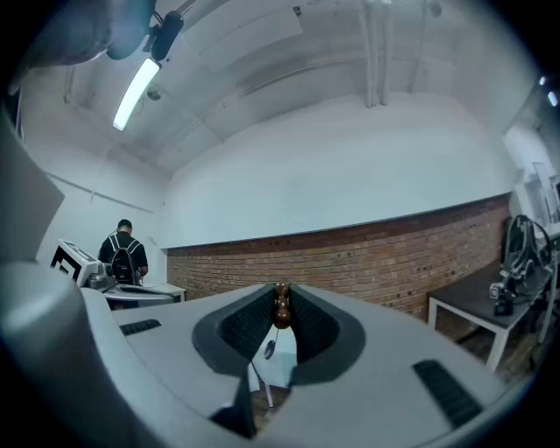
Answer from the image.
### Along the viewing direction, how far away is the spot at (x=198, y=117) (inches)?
Somewhere near 58 in.

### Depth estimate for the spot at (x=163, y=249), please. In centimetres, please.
It's 207 cm away.

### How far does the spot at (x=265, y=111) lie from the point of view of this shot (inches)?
Approximately 60 in.

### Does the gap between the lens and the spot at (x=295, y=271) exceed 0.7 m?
yep

